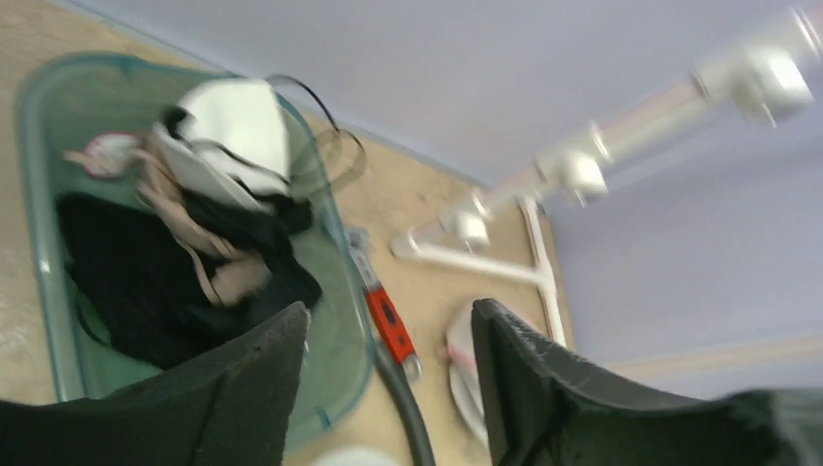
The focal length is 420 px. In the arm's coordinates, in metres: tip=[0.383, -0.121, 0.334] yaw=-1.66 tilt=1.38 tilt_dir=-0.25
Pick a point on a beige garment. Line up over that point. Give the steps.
Beige garment: pixel (238, 279)
Spot straight below the gripper: (168, 398)
Error right in the image ≈ 0.019 m
Error up in the image ≈ 0.099 m
Image right, in the arm's axes = (cos(yaw), sin(yaw)) = (cos(-1.66), sin(-1.66)) = (-0.089, -0.996)
Image up, in the arm's axes = (-sin(yaw), cos(yaw)) = (0.996, -0.089)
Move = error right × image right + error up × image up = 0.019 × (-0.089, -0.996) + 0.099 × (0.996, -0.089) = (0.097, -0.028) m
New position = tip + move = (0.383, -0.121) + (0.097, -0.028) = (0.480, -0.149) m
Length of the move = √(0.097² + (-0.028)²) = 0.101 m
Lined up to begin with (within 0.02 m)? 0.101 ≥ 0.02, so no
